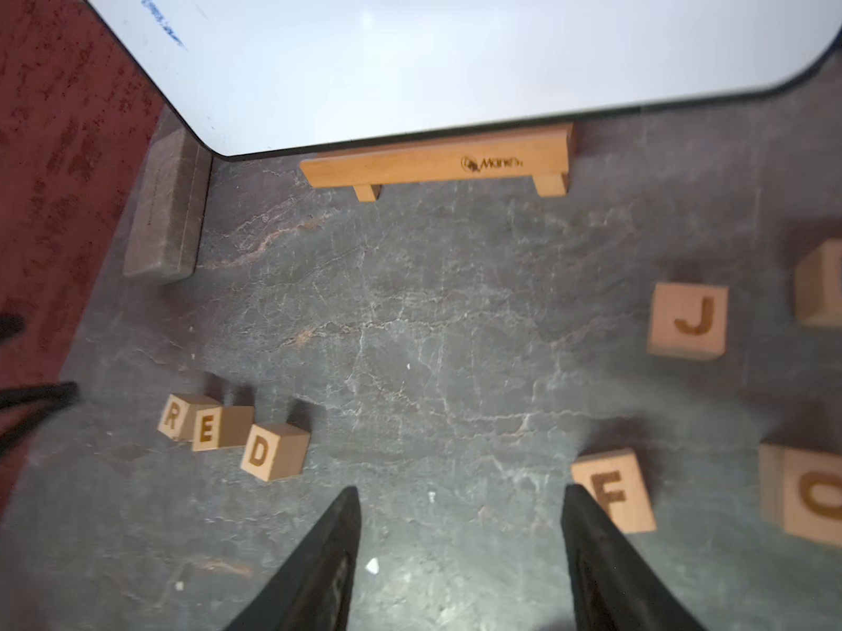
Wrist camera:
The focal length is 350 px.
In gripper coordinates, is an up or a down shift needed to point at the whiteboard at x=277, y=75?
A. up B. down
A.
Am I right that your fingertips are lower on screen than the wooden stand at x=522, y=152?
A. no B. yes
B.
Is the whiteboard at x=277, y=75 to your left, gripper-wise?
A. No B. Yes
B.
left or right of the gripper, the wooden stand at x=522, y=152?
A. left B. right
B.
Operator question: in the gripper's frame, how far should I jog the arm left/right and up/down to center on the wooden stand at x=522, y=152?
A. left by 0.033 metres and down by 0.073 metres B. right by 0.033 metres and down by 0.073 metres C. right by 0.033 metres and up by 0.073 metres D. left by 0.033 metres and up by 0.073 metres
C.
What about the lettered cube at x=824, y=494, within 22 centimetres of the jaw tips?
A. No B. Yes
B.
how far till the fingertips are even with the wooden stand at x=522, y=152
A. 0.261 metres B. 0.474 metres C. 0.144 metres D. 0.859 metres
C.
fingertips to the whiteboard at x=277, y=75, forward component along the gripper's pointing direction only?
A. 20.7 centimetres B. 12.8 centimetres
A.
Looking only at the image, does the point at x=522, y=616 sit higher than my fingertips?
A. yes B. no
B.
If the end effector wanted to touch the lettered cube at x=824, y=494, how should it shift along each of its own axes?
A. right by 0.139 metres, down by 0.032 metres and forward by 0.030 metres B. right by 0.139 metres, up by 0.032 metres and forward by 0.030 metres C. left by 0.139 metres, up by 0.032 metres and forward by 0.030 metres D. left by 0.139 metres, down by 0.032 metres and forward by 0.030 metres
A.
